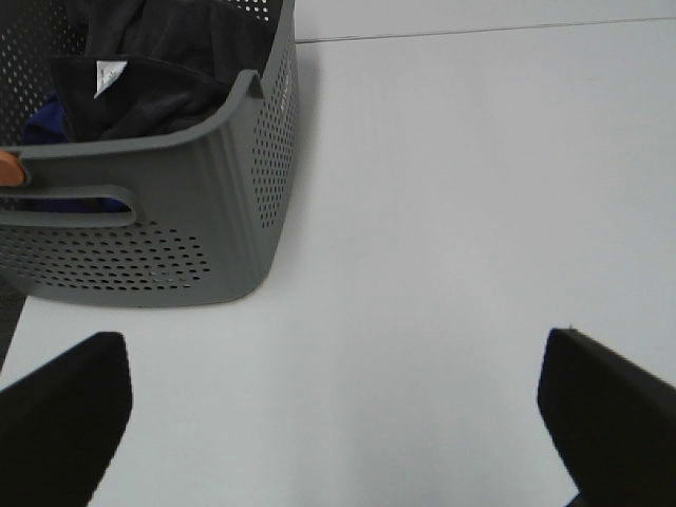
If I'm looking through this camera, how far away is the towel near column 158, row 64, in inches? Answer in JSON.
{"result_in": 17.8}
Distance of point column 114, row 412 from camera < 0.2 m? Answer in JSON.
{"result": true}
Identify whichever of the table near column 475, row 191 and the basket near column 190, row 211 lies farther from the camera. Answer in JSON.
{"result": "table"}
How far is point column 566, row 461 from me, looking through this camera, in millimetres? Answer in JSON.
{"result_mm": 112}
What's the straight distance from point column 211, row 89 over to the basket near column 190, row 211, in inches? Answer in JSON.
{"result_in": 6.5}
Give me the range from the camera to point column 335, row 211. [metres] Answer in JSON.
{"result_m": 0.509}
